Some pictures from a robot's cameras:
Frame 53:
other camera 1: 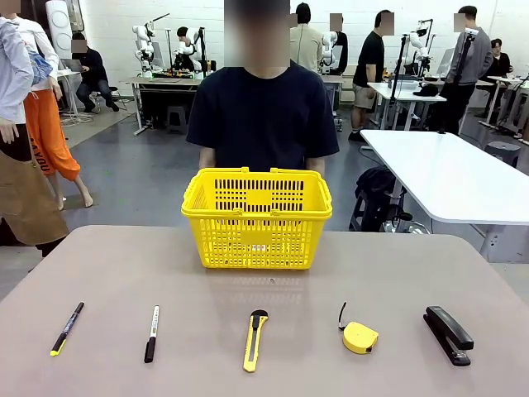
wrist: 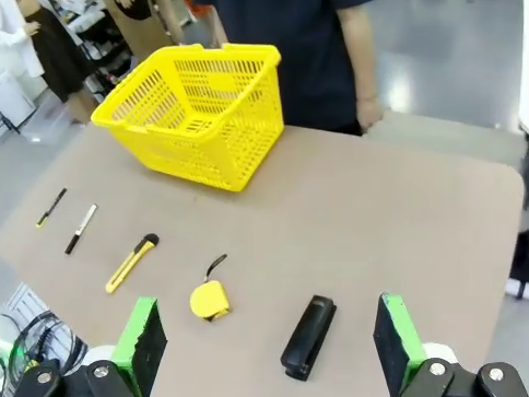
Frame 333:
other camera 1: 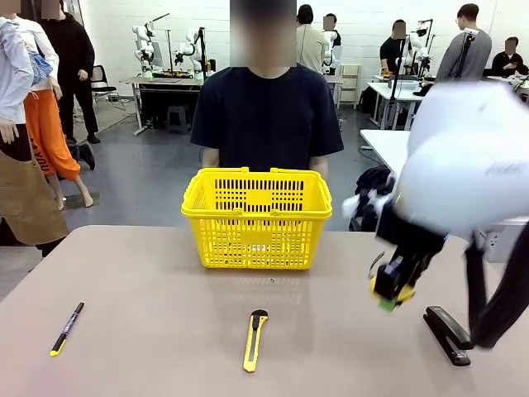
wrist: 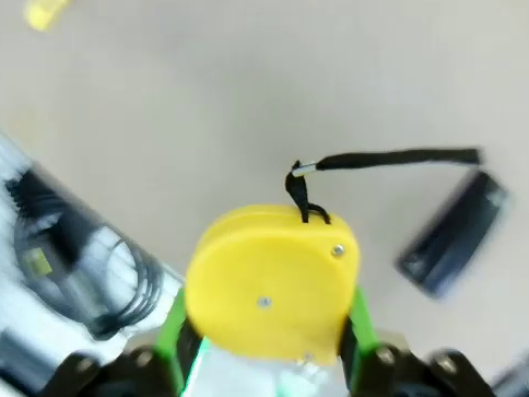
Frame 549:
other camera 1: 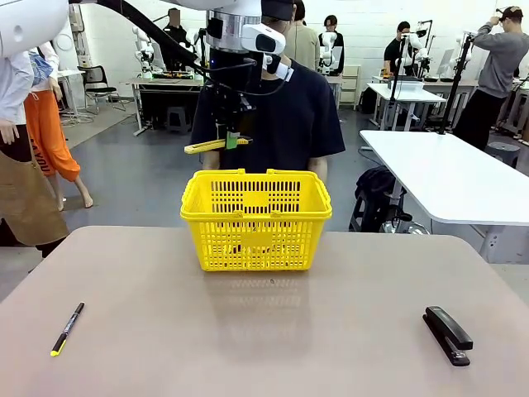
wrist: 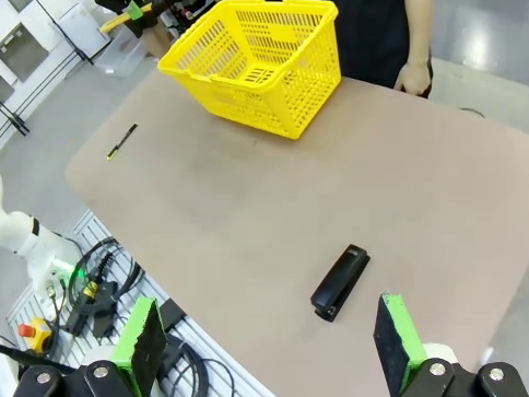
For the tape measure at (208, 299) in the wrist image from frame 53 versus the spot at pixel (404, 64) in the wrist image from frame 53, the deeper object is the spot at pixel (404, 64) in the wrist image from frame 53.
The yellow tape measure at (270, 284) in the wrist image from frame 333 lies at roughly 0.12 m from the camera.
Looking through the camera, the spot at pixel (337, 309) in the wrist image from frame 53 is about 0.56 m away.
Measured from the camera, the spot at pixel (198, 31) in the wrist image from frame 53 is 3.43 m away.
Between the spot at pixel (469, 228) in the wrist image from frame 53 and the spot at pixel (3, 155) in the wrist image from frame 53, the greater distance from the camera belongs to the spot at pixel (3, 155) in the wrist image from frame 53.
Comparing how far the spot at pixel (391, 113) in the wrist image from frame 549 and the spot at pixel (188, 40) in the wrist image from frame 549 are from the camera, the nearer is the spot at pixel (391, 113) in the wrist image from frame 549.
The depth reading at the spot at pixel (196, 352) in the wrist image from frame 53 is 0.58 m.
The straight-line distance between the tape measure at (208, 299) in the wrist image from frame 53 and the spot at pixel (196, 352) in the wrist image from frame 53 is 0.09 m.
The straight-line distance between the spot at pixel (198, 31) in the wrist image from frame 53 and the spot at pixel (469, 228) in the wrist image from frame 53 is 3.41 m.
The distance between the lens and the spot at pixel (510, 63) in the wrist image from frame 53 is 2.10 m.
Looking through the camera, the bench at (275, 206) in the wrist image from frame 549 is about 0.74 m away.
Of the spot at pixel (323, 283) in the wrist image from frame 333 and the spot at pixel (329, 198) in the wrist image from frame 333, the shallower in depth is the spot at pixel (323, 283) in the wrist image from frame 333.
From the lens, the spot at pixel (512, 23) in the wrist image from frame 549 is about 1.95 m away.
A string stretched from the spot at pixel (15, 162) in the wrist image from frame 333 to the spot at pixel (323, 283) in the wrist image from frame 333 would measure 0.52 m.
